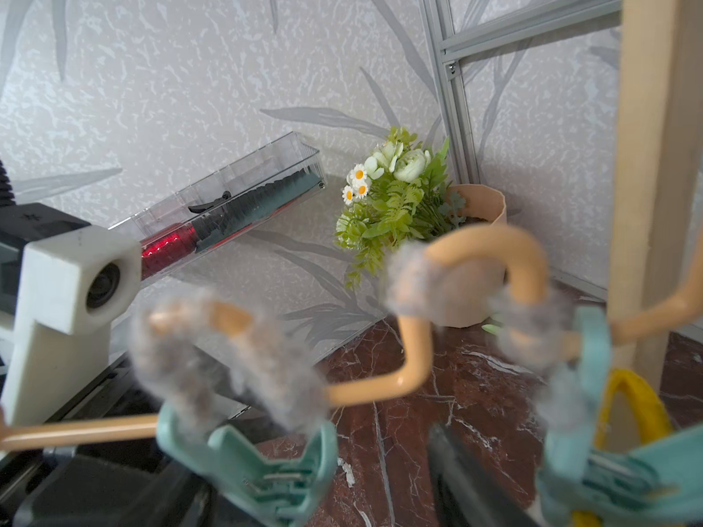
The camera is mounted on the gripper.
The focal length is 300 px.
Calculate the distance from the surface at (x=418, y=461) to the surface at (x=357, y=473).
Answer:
8.9 centimetres
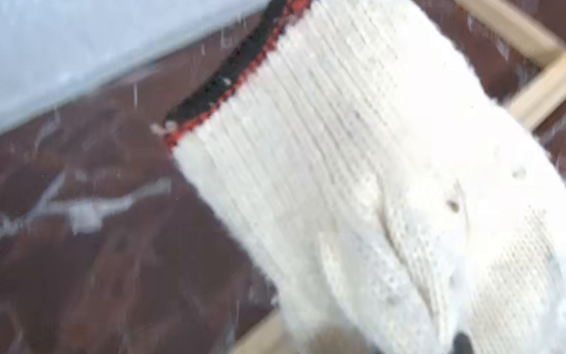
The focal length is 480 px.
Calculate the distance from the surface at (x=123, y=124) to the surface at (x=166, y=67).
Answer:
5.6 centimetres
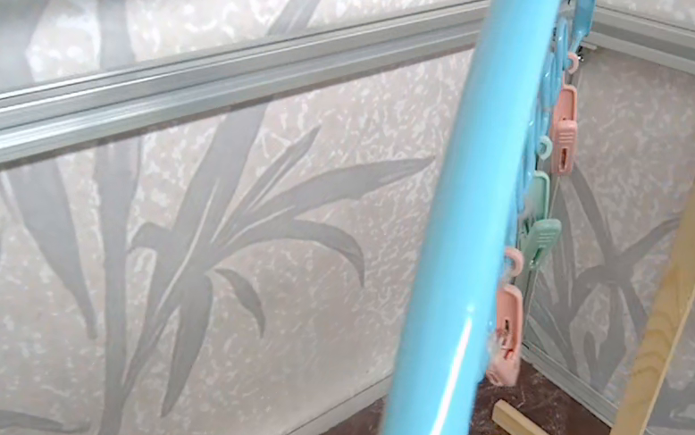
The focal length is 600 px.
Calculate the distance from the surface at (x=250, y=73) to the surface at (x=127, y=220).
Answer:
14.0 centimetres
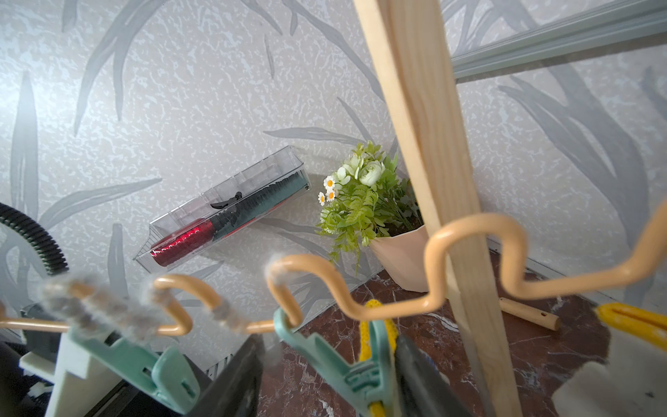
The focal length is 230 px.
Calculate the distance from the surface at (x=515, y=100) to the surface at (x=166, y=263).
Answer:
66.1 centimetres
